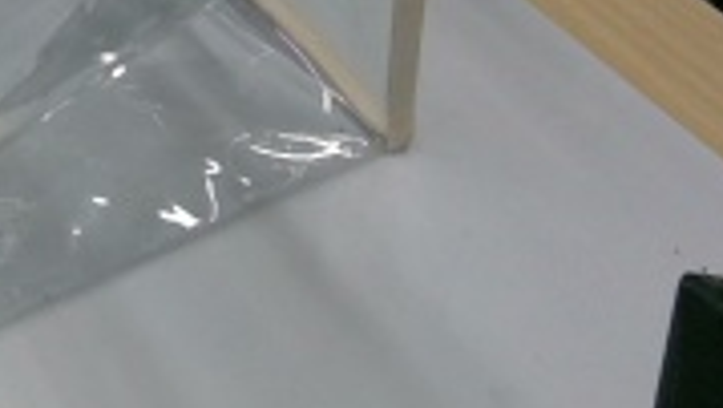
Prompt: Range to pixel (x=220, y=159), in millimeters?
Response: Approx. 331 millimeters.

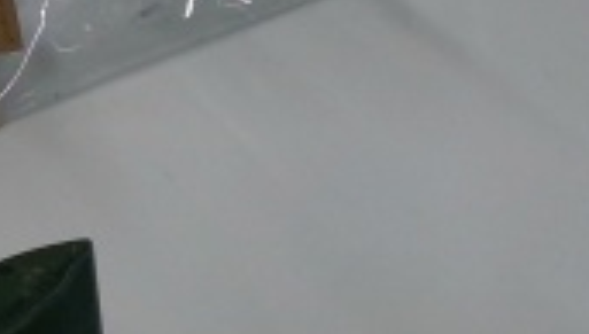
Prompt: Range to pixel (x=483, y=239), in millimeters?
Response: Approx. 249 millimeters.

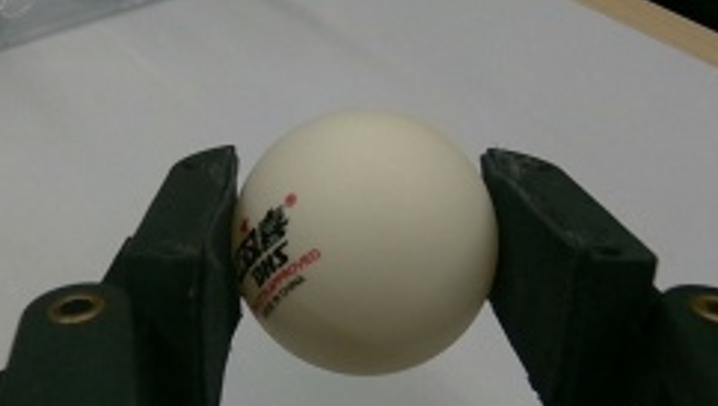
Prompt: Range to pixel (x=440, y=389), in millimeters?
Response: Approx. 218 millimeters.

